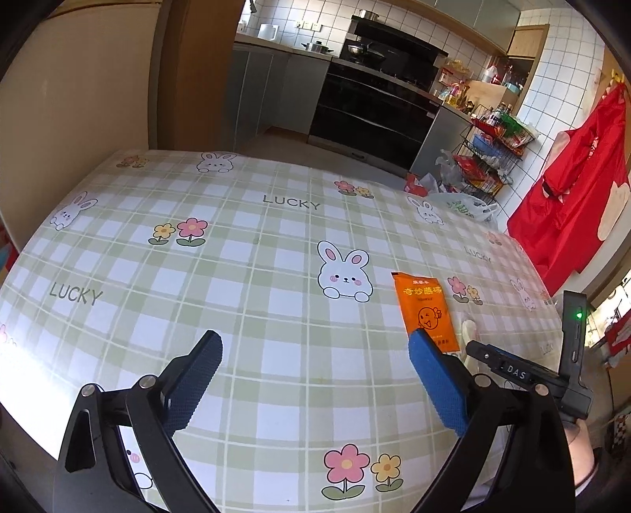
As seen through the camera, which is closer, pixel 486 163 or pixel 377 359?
pixel 377 359

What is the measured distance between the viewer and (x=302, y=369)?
0.682ft

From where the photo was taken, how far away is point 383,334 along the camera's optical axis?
255 mm

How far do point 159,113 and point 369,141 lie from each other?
1.671m

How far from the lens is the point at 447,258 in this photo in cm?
39.8

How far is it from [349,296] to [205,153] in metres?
0.406

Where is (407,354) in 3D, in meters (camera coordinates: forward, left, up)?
(0.244, -0.105, -0.103)

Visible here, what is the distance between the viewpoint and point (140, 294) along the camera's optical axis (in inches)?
8.17

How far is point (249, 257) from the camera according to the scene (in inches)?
11.09

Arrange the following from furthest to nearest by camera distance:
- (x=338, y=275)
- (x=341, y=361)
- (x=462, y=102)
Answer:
(x=462, y=102) > (x=338, y=275) > (x=341, y=361)

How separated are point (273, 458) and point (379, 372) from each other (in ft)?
0.439

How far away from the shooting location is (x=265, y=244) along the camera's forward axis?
0.992 feet

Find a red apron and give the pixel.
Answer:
(571, 185)

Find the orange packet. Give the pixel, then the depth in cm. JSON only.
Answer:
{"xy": [424, 308], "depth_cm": 28.8}

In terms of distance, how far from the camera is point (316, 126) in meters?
1.771

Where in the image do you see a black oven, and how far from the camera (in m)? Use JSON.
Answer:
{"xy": [371, 115], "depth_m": 1.620}

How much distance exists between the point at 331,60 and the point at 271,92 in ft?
1.704

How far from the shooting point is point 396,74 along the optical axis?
160.9 cm

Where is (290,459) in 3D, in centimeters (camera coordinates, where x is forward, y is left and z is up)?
(14.8, 1.9, -15.9)

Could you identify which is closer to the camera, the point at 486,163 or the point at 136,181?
the point at 136,181
